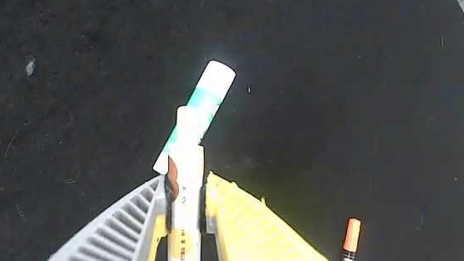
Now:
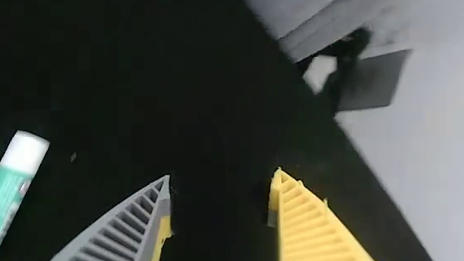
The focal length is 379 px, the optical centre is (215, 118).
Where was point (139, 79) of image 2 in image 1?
[308, 24]
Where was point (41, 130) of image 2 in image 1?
[225, 62]
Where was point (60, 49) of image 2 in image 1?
out of view
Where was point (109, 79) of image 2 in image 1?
[282, 22]
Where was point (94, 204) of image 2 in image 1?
[260, 134]
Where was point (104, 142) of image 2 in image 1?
[273, 80]
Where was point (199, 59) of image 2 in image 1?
[364, 8]
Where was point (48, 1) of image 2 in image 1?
out of view
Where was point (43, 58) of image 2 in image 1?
out of view
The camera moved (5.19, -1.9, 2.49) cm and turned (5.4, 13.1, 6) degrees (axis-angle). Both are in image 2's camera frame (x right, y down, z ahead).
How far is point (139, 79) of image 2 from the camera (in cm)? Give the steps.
In image 1: (308, 24)
Lens distortion: small
Corrected for the turn = (308, 24) rotated by (-5.4, -13.1, -6) degrees = (211, 59)
Parallax in x = 211 - 139 = 72 px
Pixels from centre = 211 - 215 = -4 px
Depth = (focal length * move right - pixels from centre * move ahead) / parallax = (379 * 5.19 - (-4) * 2.49) / 72 = (1967.01 - (-9.96)) / 72 = 1976.97 / 72 = 27.5 cm
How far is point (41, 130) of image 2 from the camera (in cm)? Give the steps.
In image 1: (225, 62)
Lens distortion: small
Corrected for the turn = (225, 62) rotated by (-5.4, -13.1, -6) degrees = (134, 101)
Parallax in x = 134 - 41 = 93 px
Pixels from centre = 134 - 215 = -81 px
Depth = (focal length * move right - pixels from centre * move ahead) / parallax = (379 * 5.19 - (-81) * 2.49) / 93 = (1967.01 - (-201.69)) / 93 = 2168.7 / 93 = 23.3 cm
